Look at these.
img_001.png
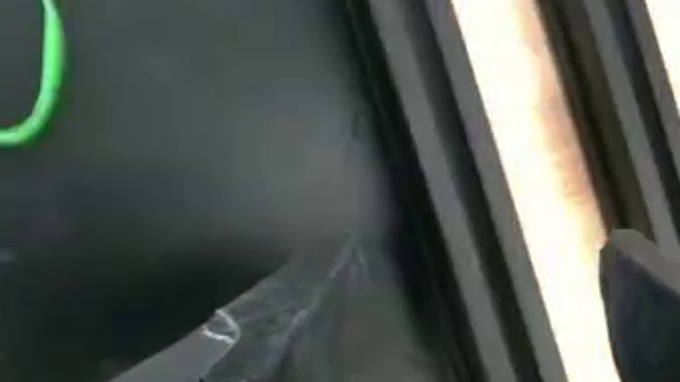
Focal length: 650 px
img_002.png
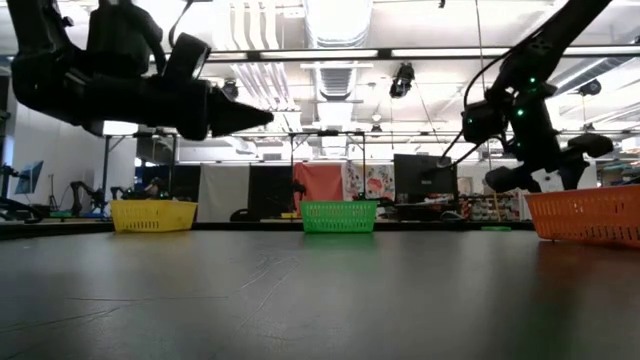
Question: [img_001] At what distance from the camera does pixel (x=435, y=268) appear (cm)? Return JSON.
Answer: {"answer_cm": 16.6}

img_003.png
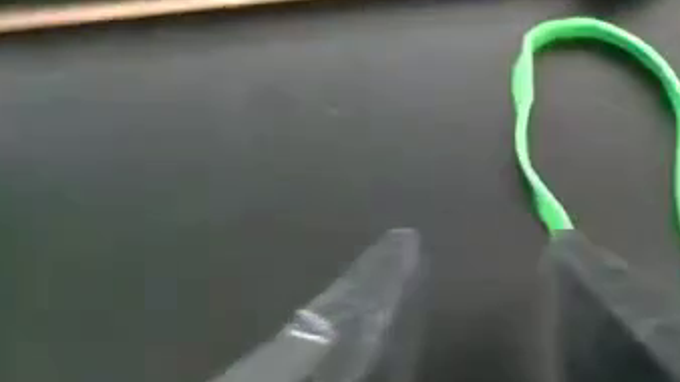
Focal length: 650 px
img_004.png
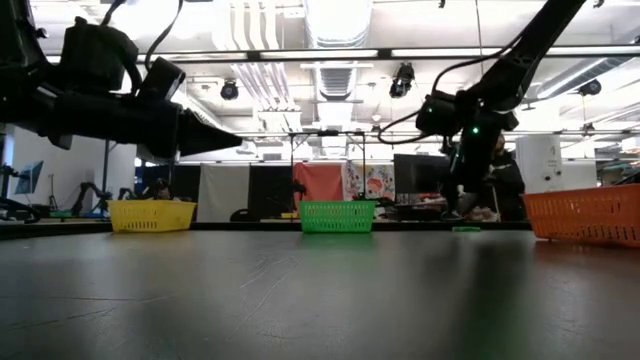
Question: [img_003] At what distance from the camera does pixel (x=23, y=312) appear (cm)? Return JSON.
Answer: {"answer_cm": 17.2}

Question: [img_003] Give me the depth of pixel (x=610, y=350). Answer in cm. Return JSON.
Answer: {"answer_cm": 7.4}

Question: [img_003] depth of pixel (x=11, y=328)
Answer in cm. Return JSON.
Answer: {"answer_cm": 17.1}

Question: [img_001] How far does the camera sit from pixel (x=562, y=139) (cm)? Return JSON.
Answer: {"answer_cm": 16.6}

